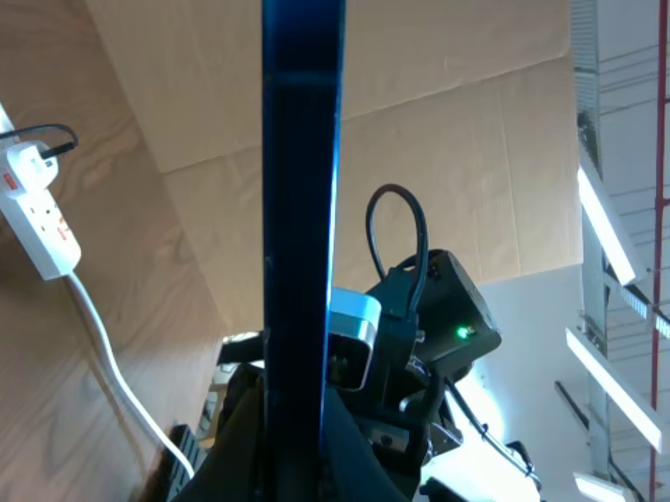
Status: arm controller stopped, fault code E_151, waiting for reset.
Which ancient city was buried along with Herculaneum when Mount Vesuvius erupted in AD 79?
Pompeii was buried in that eruption.

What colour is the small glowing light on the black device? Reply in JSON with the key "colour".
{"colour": "green"}

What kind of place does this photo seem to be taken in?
It looks like a large indoor space, such as a workshop or warehouse, with long bright lights overhead.

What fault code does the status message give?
The fault code is E_151.

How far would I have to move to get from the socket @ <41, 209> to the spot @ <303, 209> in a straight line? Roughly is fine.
around 21 inches

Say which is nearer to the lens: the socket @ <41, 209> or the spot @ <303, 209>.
the spot @ <303, 209>

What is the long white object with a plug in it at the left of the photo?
It is a power strip.

